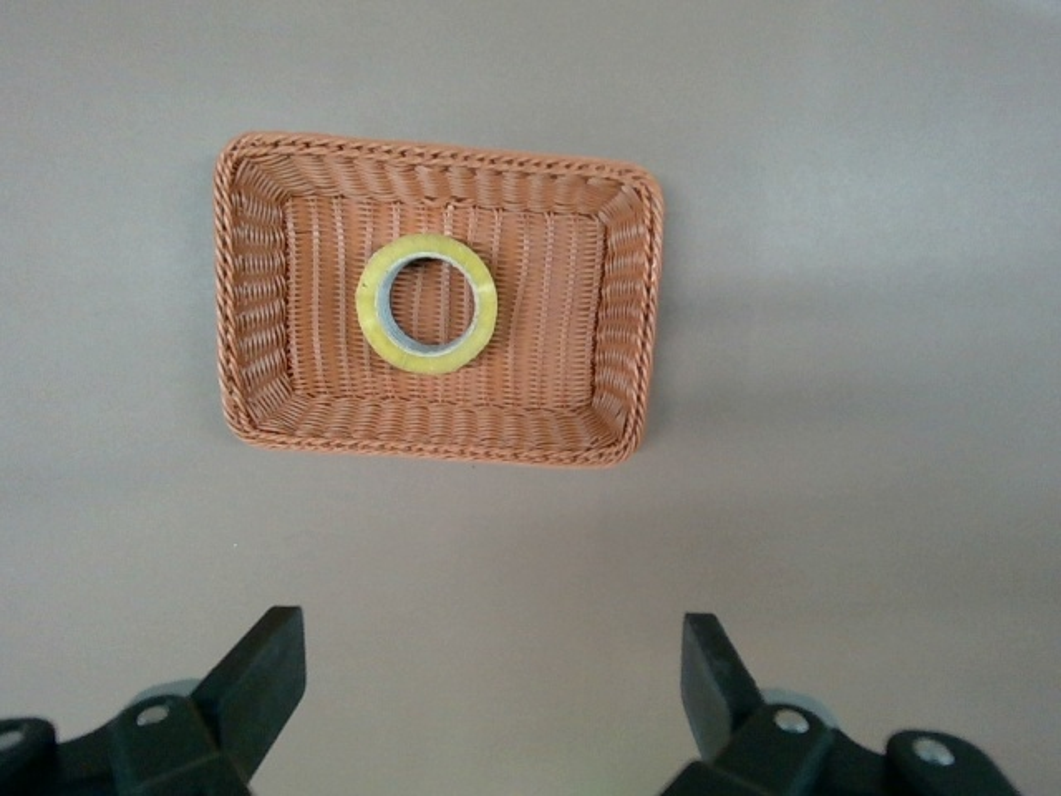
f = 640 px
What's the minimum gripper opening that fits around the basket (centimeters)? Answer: 24.6 cm
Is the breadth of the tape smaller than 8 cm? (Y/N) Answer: N
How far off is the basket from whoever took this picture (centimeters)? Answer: 56.1 cm
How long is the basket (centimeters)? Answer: 34.7 cm
